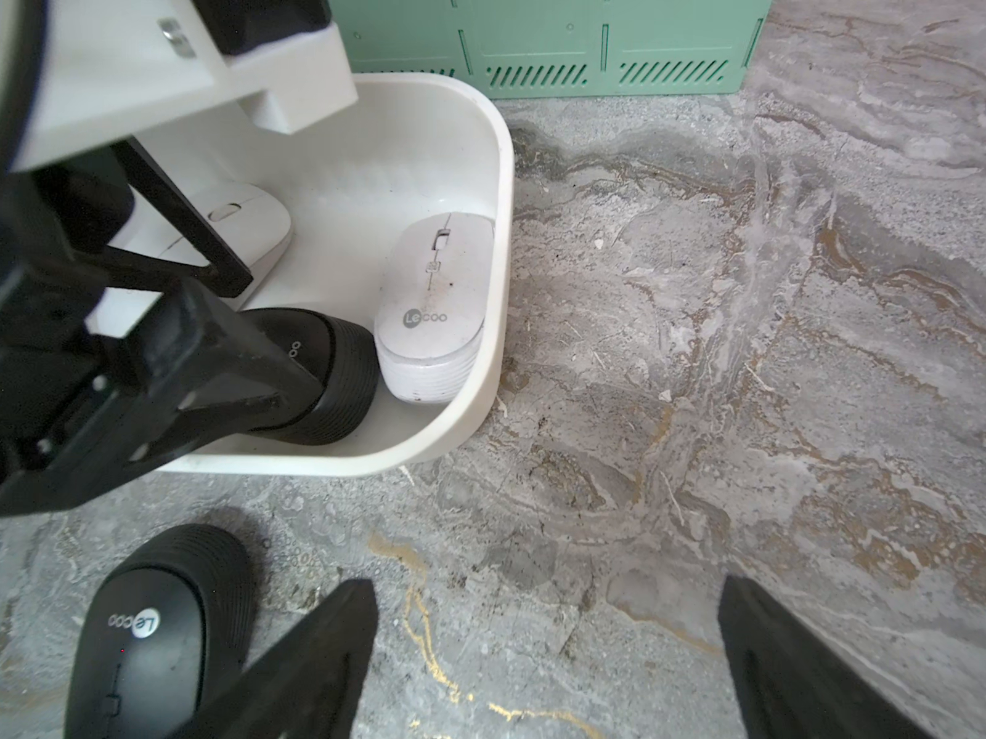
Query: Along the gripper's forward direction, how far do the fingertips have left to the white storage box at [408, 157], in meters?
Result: 0.183 m
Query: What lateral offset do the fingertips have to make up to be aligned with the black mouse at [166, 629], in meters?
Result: Left: 0.152 m
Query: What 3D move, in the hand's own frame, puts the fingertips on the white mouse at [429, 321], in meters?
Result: Left: 0.057 m, then up: 0.020 m, then forward: 0.112 m
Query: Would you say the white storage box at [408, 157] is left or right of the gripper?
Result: Left
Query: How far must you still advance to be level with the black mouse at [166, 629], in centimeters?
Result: 3.7 cm
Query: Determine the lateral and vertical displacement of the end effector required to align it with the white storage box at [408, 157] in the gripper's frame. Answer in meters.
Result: Left: 0.079 m, then up: 0.081 m
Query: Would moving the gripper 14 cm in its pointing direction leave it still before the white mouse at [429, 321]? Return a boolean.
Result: False
